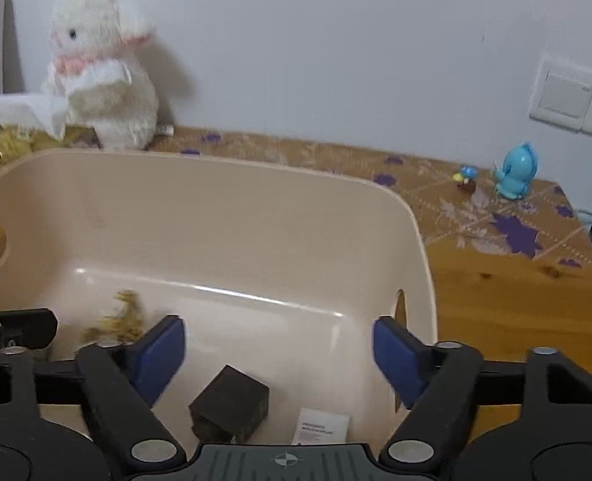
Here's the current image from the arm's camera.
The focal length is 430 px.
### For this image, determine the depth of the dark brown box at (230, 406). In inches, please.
Somewhere near 9.4 in.

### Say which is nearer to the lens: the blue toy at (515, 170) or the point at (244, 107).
The blue toy at (515, 170) is closest.

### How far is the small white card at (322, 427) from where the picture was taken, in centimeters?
24.8 cm.

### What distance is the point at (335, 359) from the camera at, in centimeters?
Maybe 30.7 cm.

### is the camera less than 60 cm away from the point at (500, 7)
Yes.

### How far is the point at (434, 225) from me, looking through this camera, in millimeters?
I'd estimate 449 mm.

